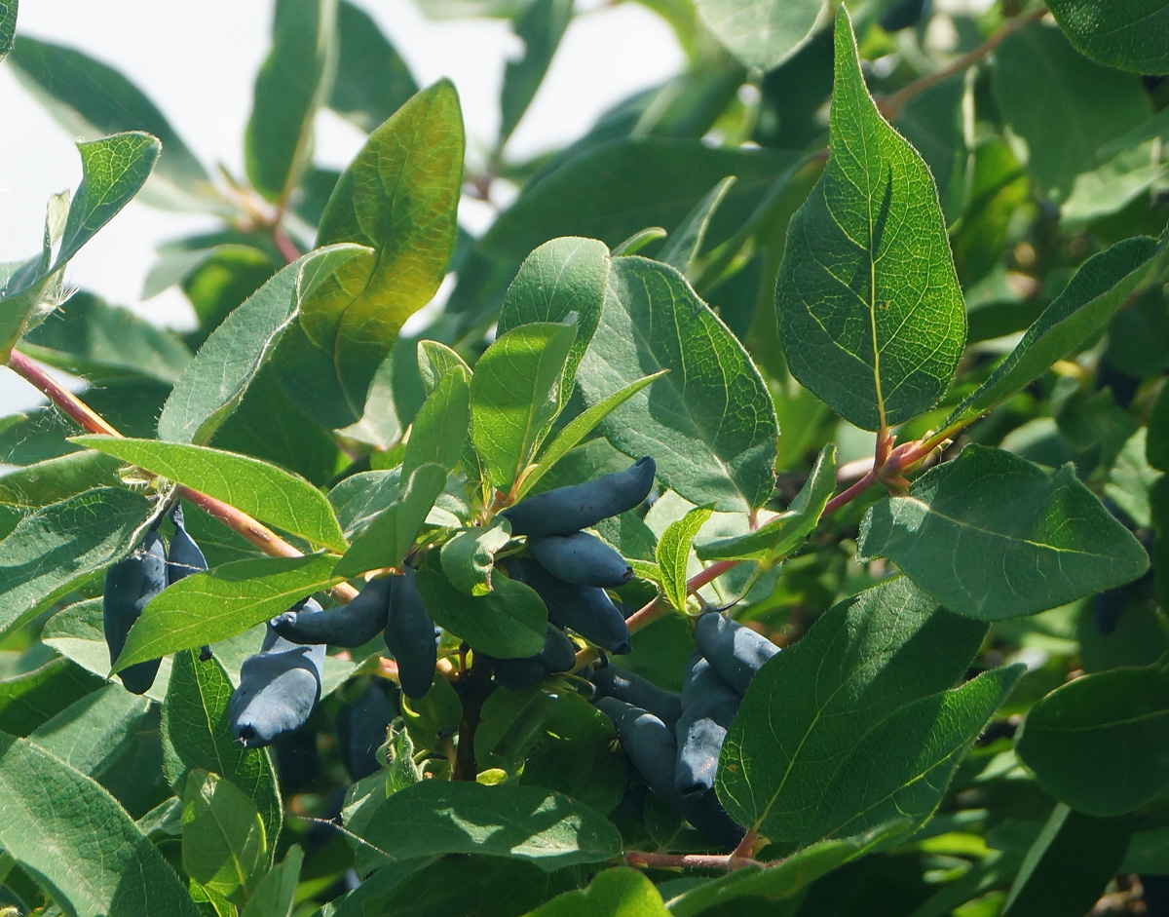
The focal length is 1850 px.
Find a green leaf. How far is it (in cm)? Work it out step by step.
Location: (870, 269)
Edge pixels: (842, 10), (877, 427)
Size in pixels = √((877 − 842)² + (427 − 10)²) = 418 px
True size ≈ 6.3 cm
Distance from the camera = focal length × true size / size in pixels = 1850 × 6.3 / 418 = 27.9 cm
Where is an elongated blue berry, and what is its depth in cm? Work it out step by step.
Location: (583, 502)
Edge pixels: (510, 525), (656, 472)
Size in pixels = √((656 − 510)² + (525 − 472)²) = 155 px
True size ≈ 2.2 cm
Distance from the camera = focal length × true size / size in pixels = 1850 × 2.2 / 155 = 26.3 cm
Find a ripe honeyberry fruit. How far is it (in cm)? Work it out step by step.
Location: (131, 605)
Edge pixels: (127, 689), (147, 532)
Size in pixels = √((147 − 127)² + (689 − 532)²) = 158 px
True size ≈ 2.3 cm
Distance from the camera = focal length × true size / size in pixels = 1850 × 2.3 / 158 = 26.9 cm
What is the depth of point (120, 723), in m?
0.331
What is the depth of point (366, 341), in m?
0.317
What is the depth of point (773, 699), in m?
0.271
